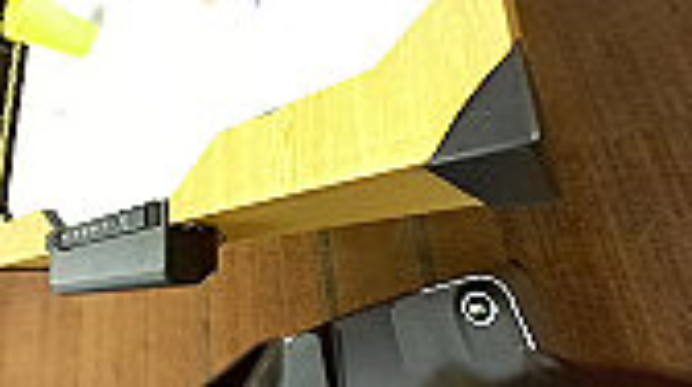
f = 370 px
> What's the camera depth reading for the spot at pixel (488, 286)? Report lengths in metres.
0.625 meters
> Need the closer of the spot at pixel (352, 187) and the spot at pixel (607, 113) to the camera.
The spot at pixel (352, 187)
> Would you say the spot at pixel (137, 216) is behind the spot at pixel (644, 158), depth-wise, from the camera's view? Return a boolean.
False
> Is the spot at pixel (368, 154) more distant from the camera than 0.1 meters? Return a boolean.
True
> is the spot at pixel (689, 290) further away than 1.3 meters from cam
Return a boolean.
False
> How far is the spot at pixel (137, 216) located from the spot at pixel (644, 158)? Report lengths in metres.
0.898 meters
